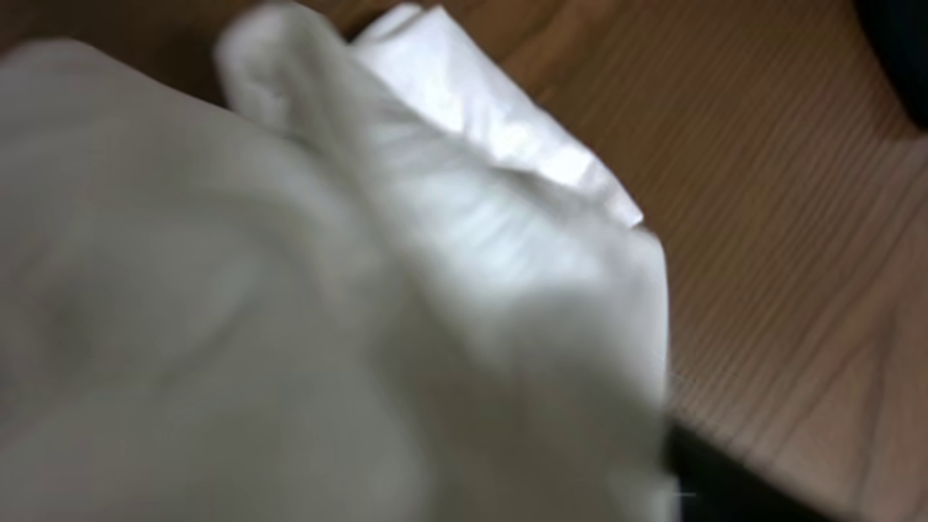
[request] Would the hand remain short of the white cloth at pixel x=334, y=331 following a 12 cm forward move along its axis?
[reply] no
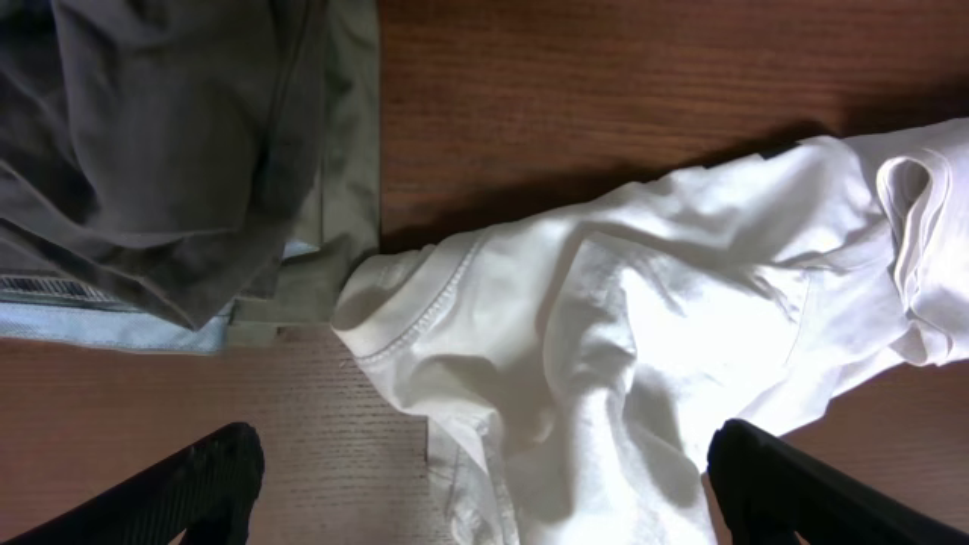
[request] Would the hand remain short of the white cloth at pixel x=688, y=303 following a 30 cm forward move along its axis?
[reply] no
